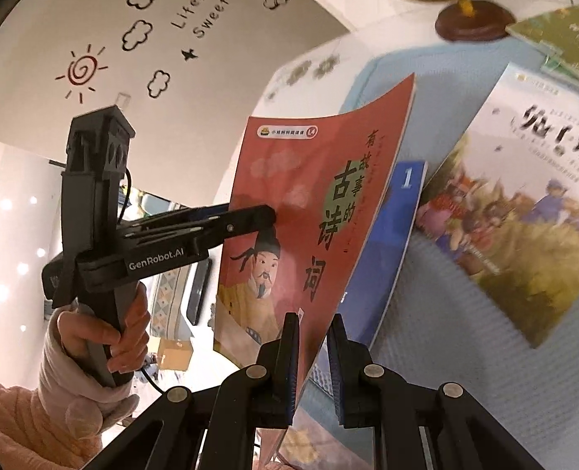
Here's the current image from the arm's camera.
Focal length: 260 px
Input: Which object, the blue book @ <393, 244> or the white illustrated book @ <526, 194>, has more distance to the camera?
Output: blue book
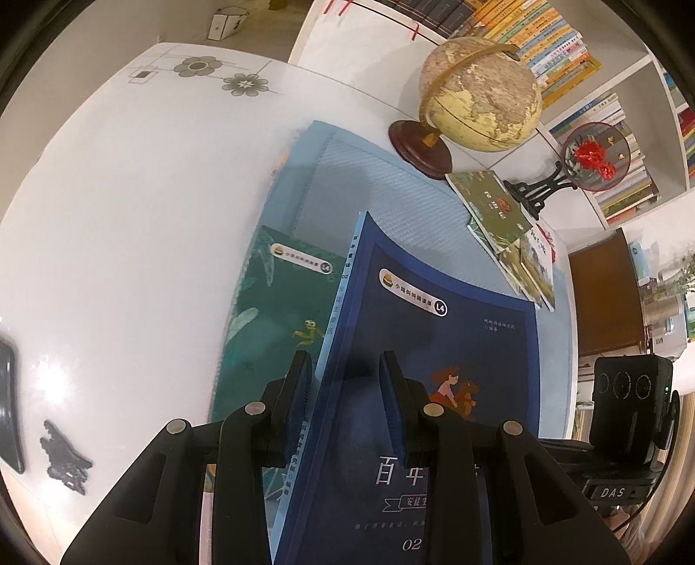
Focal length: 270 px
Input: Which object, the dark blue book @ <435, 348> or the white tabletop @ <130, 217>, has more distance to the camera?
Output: white tabletop
